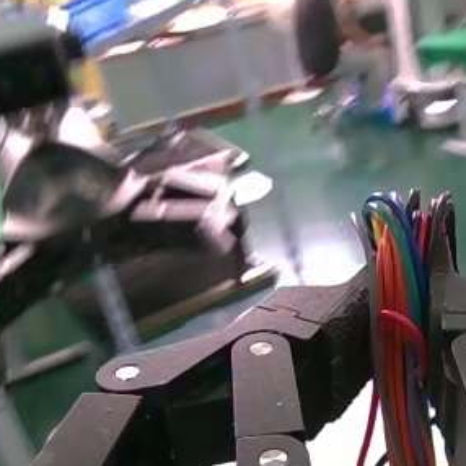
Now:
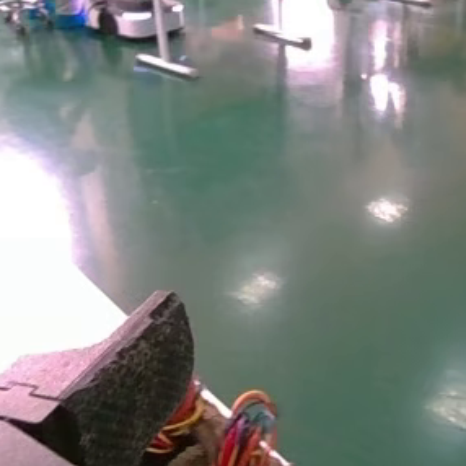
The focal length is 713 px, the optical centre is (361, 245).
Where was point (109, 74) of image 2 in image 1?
[415, 161]
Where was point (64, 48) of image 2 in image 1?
[375, 140]
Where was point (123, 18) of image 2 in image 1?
[429, 108]
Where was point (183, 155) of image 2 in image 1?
out of view
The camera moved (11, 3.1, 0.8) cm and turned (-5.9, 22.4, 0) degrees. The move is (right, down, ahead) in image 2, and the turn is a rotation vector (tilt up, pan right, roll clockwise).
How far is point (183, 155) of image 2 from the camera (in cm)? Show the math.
Match in image 1: out of view, so can't triangulate
Depth ~ 312.2 cm
